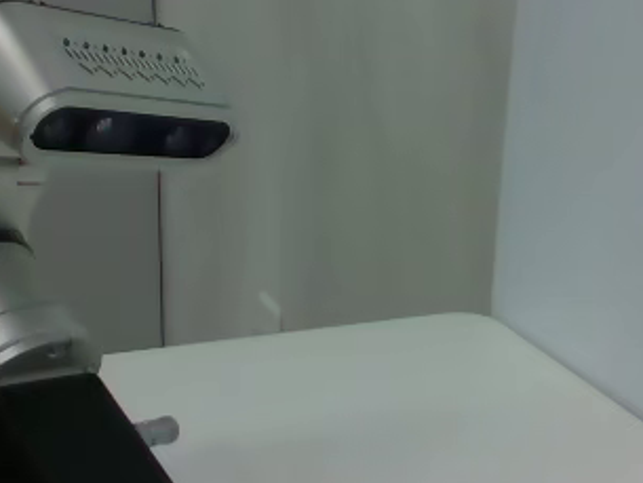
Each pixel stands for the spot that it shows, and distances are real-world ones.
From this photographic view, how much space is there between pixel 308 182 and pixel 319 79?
124 millimetres

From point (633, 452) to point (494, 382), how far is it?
101mm

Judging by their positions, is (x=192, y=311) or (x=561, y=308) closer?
(x=561, y=308)

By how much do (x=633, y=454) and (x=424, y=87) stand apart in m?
0.602

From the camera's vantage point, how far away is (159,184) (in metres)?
1.961

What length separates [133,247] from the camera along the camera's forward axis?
1.984 meters

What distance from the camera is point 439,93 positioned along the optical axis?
3.916 ft

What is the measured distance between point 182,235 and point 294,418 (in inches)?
48.99

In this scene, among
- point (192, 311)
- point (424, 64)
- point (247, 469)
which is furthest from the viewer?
point (192, 311)

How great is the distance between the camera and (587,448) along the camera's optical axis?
0.684m

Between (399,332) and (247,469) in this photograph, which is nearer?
(247,469)

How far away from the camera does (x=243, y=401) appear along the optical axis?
71.3 centimetres

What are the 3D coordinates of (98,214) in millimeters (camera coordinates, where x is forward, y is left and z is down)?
(1948, 340, -42)

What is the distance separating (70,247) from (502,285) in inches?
48.01

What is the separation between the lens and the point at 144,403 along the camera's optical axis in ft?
2.315

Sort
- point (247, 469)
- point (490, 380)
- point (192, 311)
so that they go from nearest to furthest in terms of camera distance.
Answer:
1. point (247, 469)
2. point (490, 380)
3. point (192, 311)

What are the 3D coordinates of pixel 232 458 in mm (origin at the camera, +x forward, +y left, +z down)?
(653, 45, 111)

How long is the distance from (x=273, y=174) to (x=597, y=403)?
2.915 ft

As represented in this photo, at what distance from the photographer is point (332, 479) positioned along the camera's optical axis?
2.093 feet

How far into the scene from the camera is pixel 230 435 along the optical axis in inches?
26.67

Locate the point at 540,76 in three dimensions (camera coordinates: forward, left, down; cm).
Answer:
(78.9, -13.6, -10.2)

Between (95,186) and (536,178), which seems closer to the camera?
(536,178)

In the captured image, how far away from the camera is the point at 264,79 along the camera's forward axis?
157.0 centimetres
